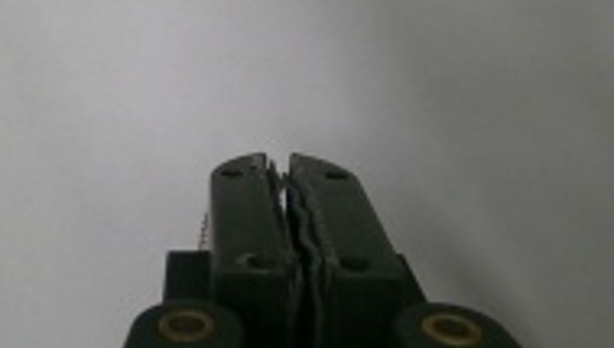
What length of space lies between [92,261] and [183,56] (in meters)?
0.04

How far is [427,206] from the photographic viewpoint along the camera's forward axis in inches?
5.11

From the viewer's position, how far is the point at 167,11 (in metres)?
0.14

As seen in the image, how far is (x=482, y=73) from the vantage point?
13.4 centimetres

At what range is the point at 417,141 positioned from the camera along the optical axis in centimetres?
13.2

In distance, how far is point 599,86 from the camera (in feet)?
0.44

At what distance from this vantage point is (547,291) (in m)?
0.13

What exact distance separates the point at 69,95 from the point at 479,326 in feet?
0.30

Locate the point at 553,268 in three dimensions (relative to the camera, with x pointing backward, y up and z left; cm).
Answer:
(-12.8, -1.6, -4.1)

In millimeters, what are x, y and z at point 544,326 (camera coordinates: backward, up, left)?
(-127, -26, -39)

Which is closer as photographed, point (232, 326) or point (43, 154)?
point (232, 326)

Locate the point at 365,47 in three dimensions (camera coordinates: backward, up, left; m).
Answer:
(-0.135, 0.024, -0.010)

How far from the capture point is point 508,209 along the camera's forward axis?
130 mm

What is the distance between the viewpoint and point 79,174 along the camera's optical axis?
130 mm

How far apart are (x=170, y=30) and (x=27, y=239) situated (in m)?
0.05

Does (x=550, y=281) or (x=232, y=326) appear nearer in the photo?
(x=232, y=326)

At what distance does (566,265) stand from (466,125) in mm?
29

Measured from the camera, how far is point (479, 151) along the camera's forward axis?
0.432 ft

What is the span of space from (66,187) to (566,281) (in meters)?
0.09

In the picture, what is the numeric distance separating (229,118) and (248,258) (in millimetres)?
57

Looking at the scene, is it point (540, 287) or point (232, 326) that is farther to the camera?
point (540, 287)
